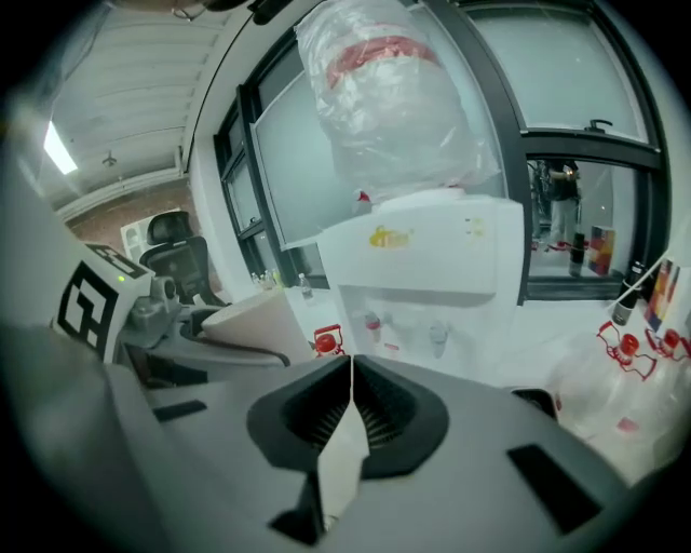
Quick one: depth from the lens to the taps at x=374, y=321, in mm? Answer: 262 millimetres
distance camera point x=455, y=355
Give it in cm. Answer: 24.1 centimetres
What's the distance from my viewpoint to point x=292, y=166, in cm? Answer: 101.0 centimetres
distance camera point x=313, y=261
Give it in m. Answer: 1.410 metres
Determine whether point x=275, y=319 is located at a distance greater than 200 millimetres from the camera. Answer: No
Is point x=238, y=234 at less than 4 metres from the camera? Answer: Yes
